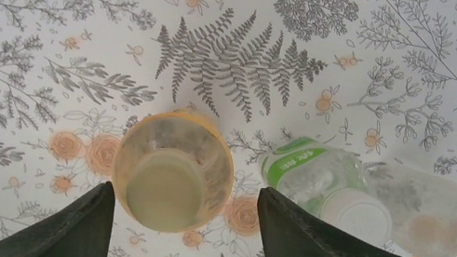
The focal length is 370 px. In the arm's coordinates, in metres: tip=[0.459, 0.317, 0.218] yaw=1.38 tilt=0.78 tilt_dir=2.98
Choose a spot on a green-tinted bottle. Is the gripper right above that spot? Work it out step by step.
Green-tinted bottle: at (304, 173)
Going straight down, the gripper lands at: (186, 186)
Error right in the image ≈ 0.075 m
Error up in the image ≈ -0.009 m, ignoring height (the point only appears above the landing spot because of the viewpoint)
Image right, in the arm's axes = (cos(yaw), sin(yaw)) = (cos(1.38), sin(1.38)) = (0.190, 0.982)
Image up, in the arm's axes = (-sin(yaw), cos(yaw)) = (-0.982, 0.190)
Move = error right * image right + error up * image up = 0.075 * (0.190, 0.982) + (-0.009) * (-0.982, 0.190) = (0.023, 0.072) m
Target = tip + move = (0.459, 0.317) + (0.023, 0.072) = (0.482, 0.389) m
Distance to move = sqrt(0.023^2 + 0.072^2) = 0.076 m
Lined up (within 0.02 m)? 0.076 >= 0.02, so no
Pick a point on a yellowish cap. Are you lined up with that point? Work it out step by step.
Yellowish cap: at (167, 190)
Going straight down, the gripper lands at: (186, 186)
Error right in the image ≈ -0.008 m
Error up in the image ≈ -0.002 m
Image right, in the arm's axes = (cos(yaw), sin(yaw)) = (cos(1.38), sin(1.38)) = (0.190, 0.982)
Image up, in the arm's axes = (-sin(yaw), cos(yaw)) = (-0.982, 0.190)
Move = error right * image right + error up * image up = -0.008 * (0.190, 0.982) + (-0.002) * (-0.982, 0.190) = (0.000, -0.008) m
Target = tip + move = (0.459, 0.317) + (0.000, -0.008) = (0.459, 0.309) m
Distance to move = sqrt(0.000^2 + (-0.008)^2) = 0.008 m
Lined up (within 0.02 m)? 0.008 < 0.02, so yes
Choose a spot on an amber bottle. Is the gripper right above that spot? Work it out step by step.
Amber bottle: at (175, 170)
Going straight down, the gripper lands at: (186, 186)
Error right in the image ≈ -0.004 m
Error up in the image ≈ 0.006 m
Image right, in the arm's axes = (cos(yaw), sin(yaw)) = (cos(1.38), sin(1.38)) = (0.190, 0.982)
Image up, in the arm's axes = (-sin(yaw), cos(yaw)) = (-0.982, 0.190)
Move = error right * image right + error up * image up = -0.004 * (0.190, 0.982) + 0.006 * (-0.982, 0.190) = (-0.007, -0.003) m
Target = tip + move = (0.459, 0.317) + (-0.007, -0.003) = (0.452, 0.314) m
Distance to move = sqrt((-0.007)^2 + (-0.003)^2) = 0.008 m
Lined up (within 0.02 m)? 0.008 < 0.02, so yes
